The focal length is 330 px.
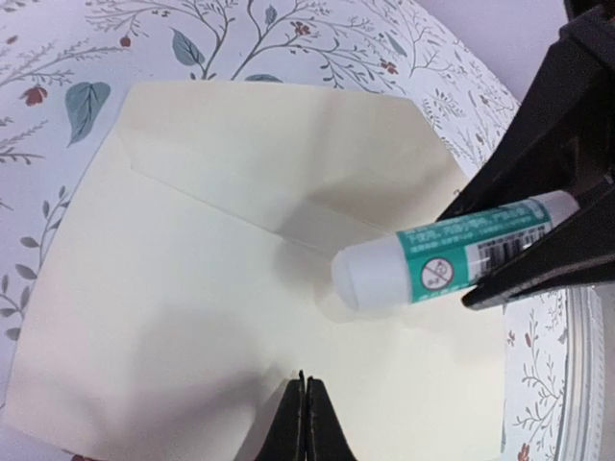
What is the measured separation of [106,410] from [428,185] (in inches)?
6.05

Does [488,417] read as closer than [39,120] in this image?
No

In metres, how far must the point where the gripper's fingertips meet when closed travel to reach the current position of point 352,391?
0.025

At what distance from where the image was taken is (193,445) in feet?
0.261

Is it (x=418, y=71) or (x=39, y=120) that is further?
(x=418, y=71)

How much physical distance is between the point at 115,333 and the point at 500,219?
118 mm

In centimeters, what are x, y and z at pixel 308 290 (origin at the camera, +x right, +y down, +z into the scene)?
(0.1, 2.4, 11.8)

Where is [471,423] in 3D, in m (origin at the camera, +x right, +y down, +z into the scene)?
(0.083, 0.098, 0.128)

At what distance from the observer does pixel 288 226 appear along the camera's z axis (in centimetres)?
12.6

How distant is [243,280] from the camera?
0.109 metres

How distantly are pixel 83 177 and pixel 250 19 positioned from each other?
0.142 metres

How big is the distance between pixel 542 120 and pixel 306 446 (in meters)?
0.113

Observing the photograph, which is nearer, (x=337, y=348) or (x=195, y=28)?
(x=337, y=348)

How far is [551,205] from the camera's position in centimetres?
7.8

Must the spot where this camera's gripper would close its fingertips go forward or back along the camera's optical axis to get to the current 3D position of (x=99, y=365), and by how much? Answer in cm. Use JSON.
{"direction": "back", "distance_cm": 1.7}

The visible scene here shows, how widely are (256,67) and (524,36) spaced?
47.5 centimetres

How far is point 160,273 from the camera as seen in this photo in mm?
97

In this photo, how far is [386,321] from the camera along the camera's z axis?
5.07 inches

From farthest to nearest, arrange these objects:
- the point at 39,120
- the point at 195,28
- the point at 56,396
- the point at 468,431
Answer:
the point at 195,28 > the point at 468,431 > the point at 39,120 > the point at 56,396

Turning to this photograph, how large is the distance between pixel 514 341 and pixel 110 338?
21.3cm

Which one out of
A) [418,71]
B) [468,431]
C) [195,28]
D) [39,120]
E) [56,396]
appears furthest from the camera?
[418,71]

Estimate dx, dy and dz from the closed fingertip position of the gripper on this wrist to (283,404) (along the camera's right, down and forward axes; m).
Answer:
(-0.006, -0.006, -0.018)

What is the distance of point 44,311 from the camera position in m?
0.075

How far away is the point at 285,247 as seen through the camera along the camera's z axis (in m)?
0.122

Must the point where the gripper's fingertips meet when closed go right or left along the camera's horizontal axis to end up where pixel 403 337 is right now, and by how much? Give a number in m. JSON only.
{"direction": "right", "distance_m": 0.041}

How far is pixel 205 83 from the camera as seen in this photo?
136mm

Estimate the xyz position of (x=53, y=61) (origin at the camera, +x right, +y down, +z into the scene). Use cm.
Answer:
(-11.2, -7.3, 10.3)
